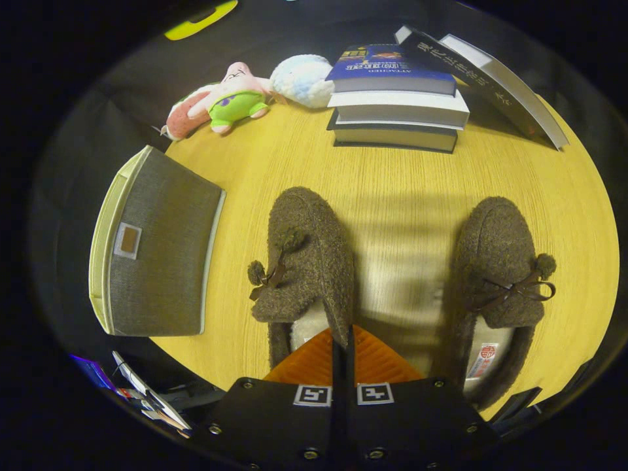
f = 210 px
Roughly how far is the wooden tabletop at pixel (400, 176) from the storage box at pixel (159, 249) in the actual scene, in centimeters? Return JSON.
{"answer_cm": 32.3}
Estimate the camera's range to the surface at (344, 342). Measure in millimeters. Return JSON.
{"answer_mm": 111}
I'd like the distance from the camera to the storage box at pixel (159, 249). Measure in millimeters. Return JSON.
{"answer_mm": 224}
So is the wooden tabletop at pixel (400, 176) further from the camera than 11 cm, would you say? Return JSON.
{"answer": true}
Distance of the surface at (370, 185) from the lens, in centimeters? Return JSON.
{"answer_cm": 25.5}
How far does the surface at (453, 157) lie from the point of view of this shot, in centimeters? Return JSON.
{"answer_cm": 22.5}
